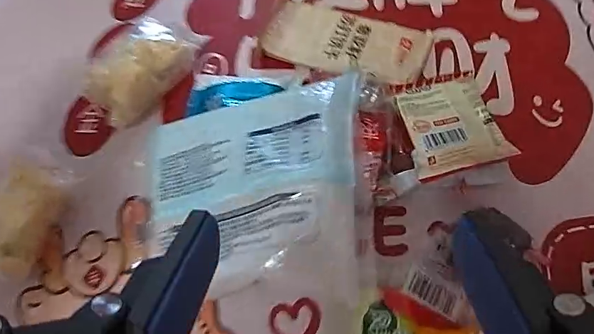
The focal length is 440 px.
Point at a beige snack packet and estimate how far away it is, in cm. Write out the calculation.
Position in the image: (325, 38)
Opposite edges: (268, 24), (423, 63)
Size in pixels = √((423 − 268)² + (63 − 24)²) = 160 px
Real size ≈ 11.8 cm
Distance = focal length × real size ÷ size in pixels = 440 × 11.8 ÷ 160 = 32.5 cm
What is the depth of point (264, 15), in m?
0.348
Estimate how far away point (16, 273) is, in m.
0.226
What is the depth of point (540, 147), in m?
0.272
